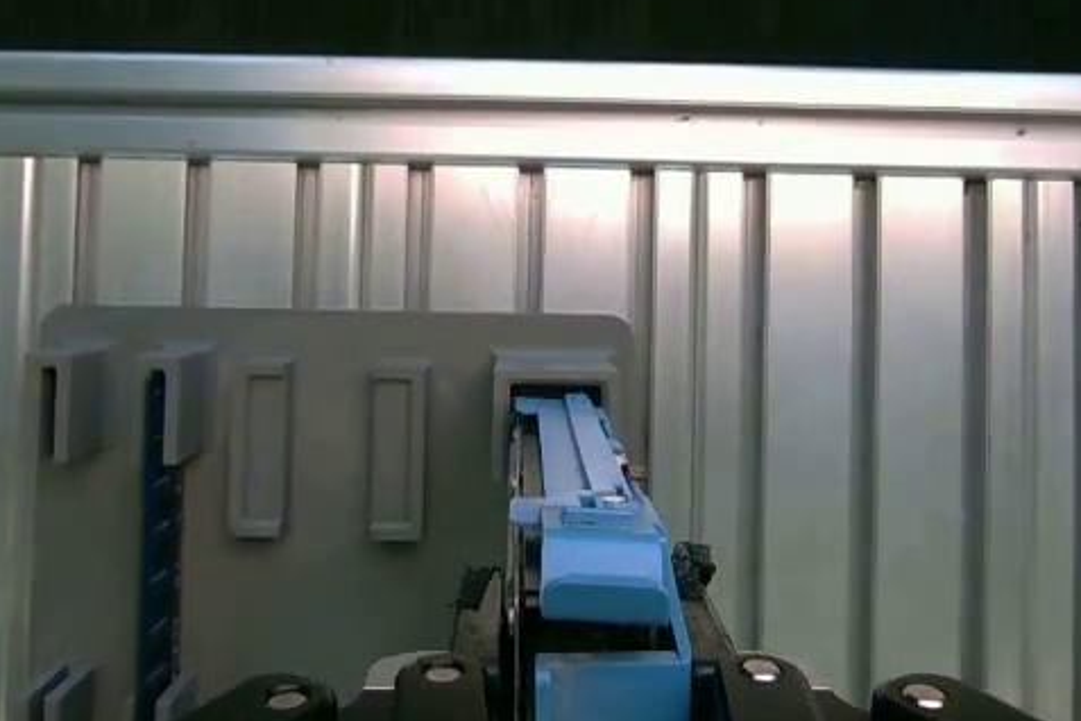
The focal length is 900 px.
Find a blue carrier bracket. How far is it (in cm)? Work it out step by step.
Position in the image: (603, 703)
Endpoints: (540, 585), (671, 571)
Size in the image = √((671 - 540)² + (585 - 571)²) = 132 px
True size ≈ 1.9 cm
Distance = focal length × true size / size in the image = 900 × 1.9 / 132 = 13.0 cm
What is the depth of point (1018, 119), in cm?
32.1
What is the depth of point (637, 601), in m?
0.127
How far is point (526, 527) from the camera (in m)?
0.152
